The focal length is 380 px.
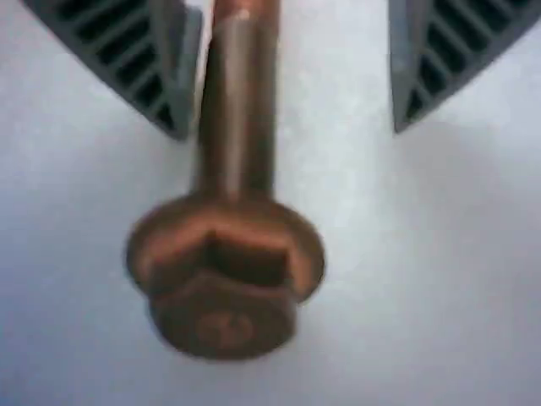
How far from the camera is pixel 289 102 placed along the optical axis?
113 millimetres
